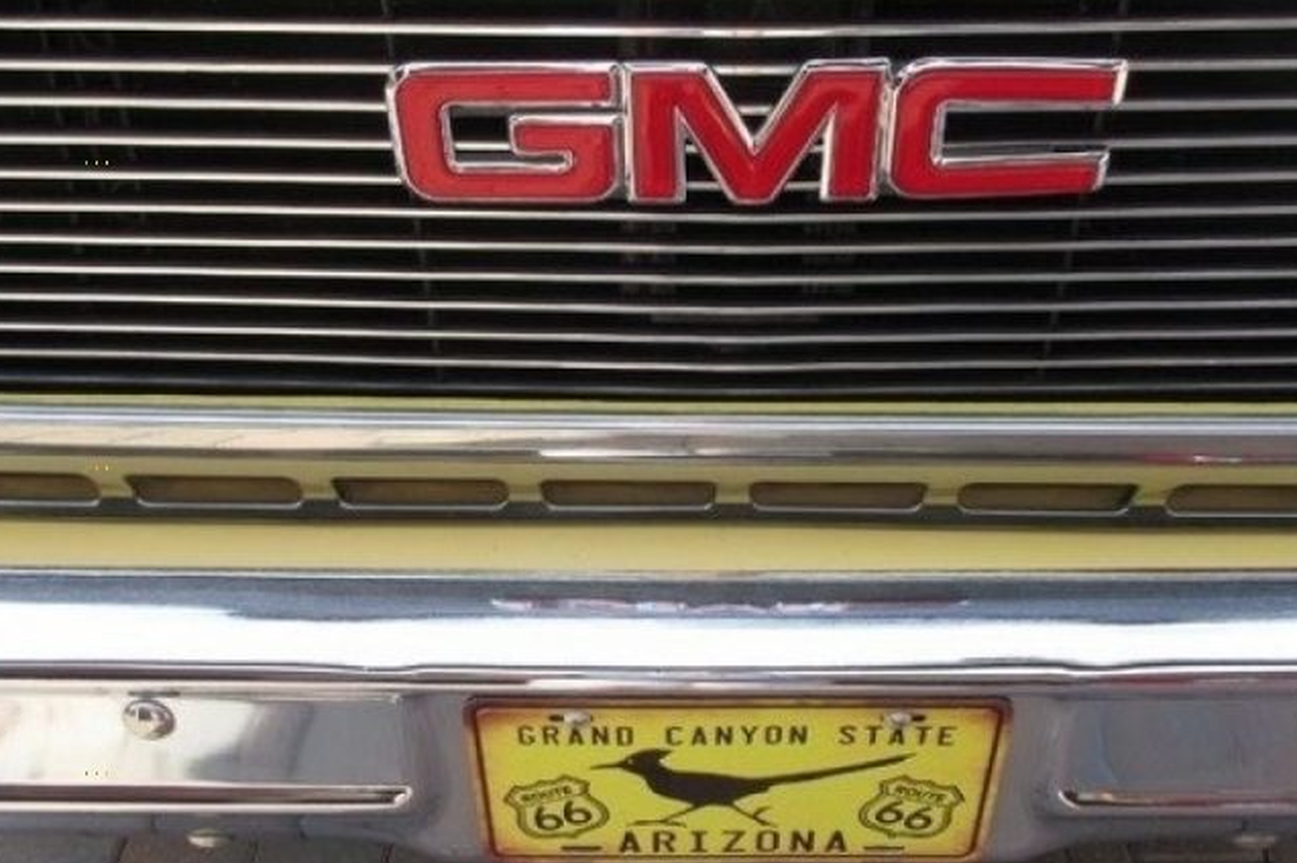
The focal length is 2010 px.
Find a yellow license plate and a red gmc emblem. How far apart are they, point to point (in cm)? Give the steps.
Yellow license plate: at (738, 782), depth ≈ 120.1 cm
Red gmc emblem: at (754, 169), depth ≈ 107.0 cm
Difference across the image ≈ 34.5 cm
Depth difference = 120.1 − 107.0 = 13.1 cm
Total distance = √(difference across the image² + depth difference²) = √(34.5² + 13.1²) = 36.9 cm
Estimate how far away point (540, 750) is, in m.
1.186
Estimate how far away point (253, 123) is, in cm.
109.4
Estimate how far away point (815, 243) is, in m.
1.115
